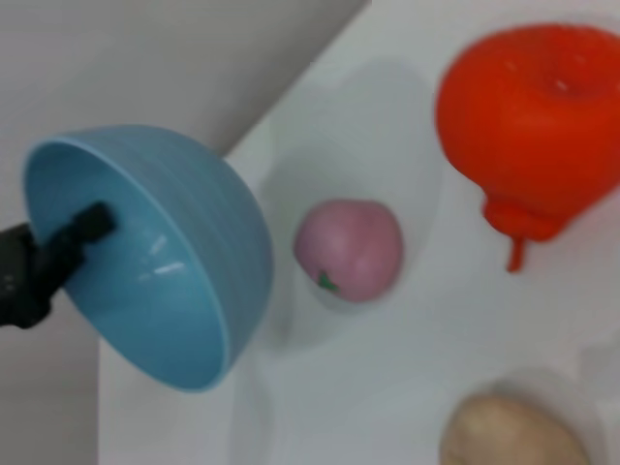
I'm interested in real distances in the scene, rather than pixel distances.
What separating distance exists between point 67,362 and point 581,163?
1122 millimetres

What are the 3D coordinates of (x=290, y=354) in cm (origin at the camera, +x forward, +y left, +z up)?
(42.0, 1.9, -8.6)

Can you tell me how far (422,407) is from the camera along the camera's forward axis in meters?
0.306

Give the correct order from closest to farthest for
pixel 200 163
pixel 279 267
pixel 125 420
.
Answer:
pixel 200 163 < pixel 279 267 < pixel 125 420

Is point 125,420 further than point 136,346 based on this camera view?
Yes

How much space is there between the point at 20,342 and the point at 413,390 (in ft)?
2.858

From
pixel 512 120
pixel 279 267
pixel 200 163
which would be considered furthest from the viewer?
pixel 279 267

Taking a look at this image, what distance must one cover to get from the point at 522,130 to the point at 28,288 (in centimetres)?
27.9

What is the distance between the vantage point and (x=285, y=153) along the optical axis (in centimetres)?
45.9

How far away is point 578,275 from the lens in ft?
0.793

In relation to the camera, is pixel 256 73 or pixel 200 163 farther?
pixel 256 73

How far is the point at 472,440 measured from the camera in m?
0.246

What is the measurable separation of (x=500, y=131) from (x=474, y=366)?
0.123 metres

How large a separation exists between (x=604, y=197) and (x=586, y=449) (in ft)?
0.323

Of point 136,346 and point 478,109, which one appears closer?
point 478,109

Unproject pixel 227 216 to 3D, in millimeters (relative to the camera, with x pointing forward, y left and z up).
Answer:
(295, 45, 9)

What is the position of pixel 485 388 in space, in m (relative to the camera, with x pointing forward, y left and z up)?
(0.274, -0.078, -0.072)

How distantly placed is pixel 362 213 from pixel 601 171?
13.8cm

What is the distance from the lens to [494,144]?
8.37 inches

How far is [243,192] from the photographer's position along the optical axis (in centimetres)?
32.0

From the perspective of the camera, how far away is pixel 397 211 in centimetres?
34.0

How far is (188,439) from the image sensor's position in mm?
555

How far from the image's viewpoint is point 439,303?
0.304m
